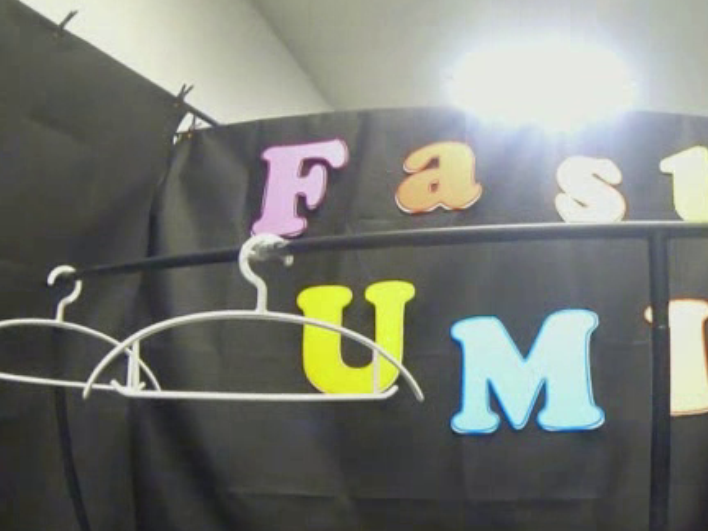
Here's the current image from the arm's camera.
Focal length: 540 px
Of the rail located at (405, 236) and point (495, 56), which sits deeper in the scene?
My answer is point (495, 56).
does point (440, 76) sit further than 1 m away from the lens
Yes.
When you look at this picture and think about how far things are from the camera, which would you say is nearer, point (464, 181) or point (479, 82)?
That would be point (464, 181).
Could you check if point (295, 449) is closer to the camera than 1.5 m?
Yes.
